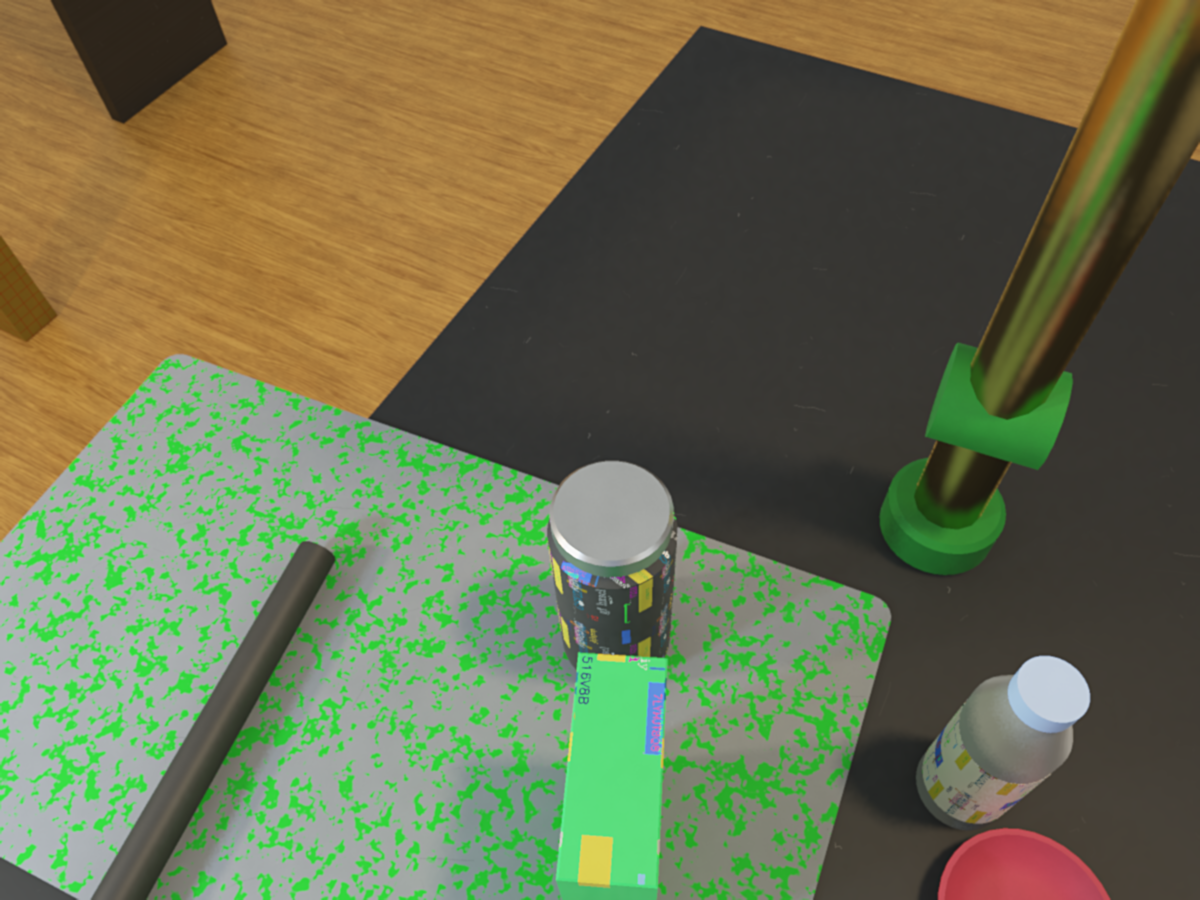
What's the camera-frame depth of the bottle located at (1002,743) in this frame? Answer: The distance between the lens and the bottle located at (1002,743) is 17.2 in.
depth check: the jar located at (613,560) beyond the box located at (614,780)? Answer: yes
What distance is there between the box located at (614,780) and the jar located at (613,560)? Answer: Between the box located at (614,780) and the jar located at (613,560), the distance is 4.2 in.
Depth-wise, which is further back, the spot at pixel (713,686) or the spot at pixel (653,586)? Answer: Of the spot at pixel (713,686) and the spot at pixel (653,586), the camera is farther from the spot at pixel (713,686).
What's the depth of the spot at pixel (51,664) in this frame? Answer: The estimated depth of the spot at pixel (51,664) from the camera is 23.2 in.
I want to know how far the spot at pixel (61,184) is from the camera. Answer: The spot at pixel (61,184) lies at roughly 83.3 in from the camera.
